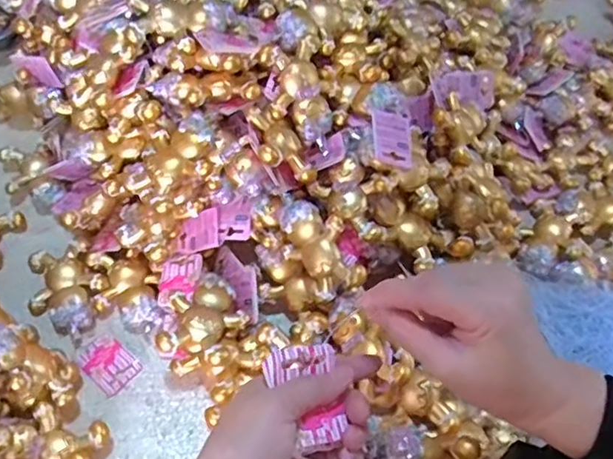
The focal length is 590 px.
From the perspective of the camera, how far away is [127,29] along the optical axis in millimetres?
615

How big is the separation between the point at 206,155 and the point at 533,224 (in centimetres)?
42.4

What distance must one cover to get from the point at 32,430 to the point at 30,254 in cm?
21.8

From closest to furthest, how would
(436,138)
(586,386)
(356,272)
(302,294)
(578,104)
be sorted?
1. (586,386)
2. (356,272)
3. (302,294)
4. (436,138)
5. (578,104)

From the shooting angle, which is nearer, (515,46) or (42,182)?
(42,182)

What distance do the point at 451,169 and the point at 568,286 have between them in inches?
7.20

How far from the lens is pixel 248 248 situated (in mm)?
686

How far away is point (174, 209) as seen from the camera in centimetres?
61.5

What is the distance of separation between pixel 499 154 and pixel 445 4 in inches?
12.57

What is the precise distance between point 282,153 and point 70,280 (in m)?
0.277

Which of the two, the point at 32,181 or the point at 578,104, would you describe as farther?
the point at 578,104

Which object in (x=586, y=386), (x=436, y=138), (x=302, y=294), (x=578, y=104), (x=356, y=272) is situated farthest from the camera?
(x=578, y=104)

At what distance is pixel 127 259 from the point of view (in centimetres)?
66.9

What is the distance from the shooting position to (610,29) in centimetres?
97.9

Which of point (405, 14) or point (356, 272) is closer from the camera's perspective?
point (356, 272)

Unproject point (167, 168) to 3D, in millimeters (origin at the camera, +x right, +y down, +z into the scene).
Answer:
(-143, -63, 605)

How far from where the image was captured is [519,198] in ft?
2.543

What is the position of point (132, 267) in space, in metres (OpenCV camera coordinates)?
(-0.197, 0.043, 0.668)

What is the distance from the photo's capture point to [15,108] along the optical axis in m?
0.772

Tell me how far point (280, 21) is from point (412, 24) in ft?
0.711

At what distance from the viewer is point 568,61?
0.906 meters

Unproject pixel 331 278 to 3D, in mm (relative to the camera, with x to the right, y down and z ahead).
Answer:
(26, 51, 616)

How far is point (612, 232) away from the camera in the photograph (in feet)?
2.476
